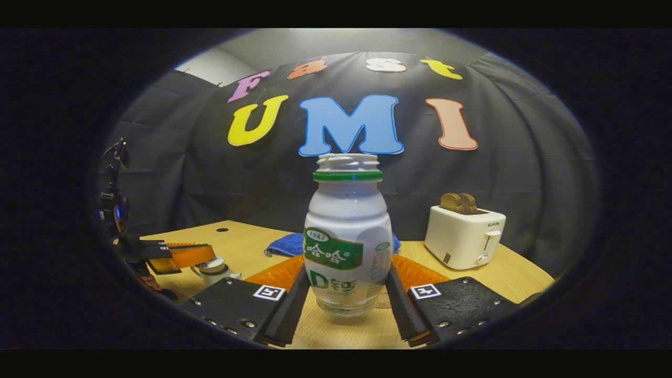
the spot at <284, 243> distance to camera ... 388 millimeters
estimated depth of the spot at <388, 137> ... 454 millimeters
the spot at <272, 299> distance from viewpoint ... 61 millimeters
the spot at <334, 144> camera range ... 492 millimeters
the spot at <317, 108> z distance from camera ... 482 millimeters
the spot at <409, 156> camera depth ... 451 millimeters
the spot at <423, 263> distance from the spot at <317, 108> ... 649 millimeters
